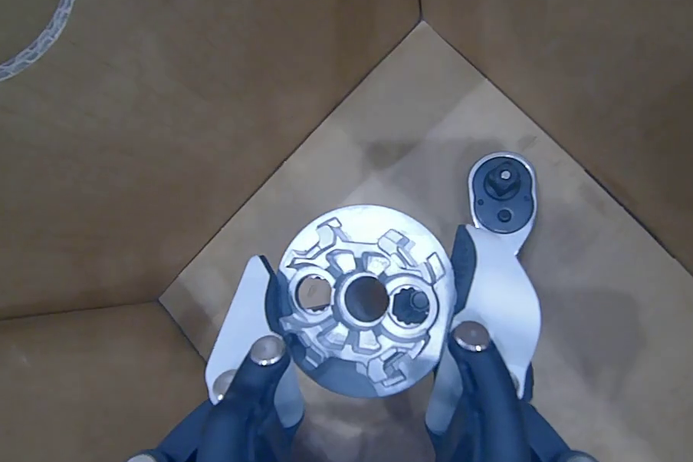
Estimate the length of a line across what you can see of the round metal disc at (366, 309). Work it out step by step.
Real size ≈ 5.6 cm
Endpoints: (365, 205), (368, 396)
Apparent size = √((368 - 365)² + (396 - 205)²) = 191 px
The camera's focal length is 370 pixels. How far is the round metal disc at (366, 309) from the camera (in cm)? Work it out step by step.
Distance = focal length × real size / apparent size = 370 × 5.6 / 191 = 10.8 cm
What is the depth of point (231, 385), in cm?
8.1
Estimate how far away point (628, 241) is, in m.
0.173
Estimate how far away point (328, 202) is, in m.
0.198
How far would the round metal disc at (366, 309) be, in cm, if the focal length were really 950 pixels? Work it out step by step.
Distance = focal length × real size / apparent size = 950 × 5.6 / 191 = 27.9 cm
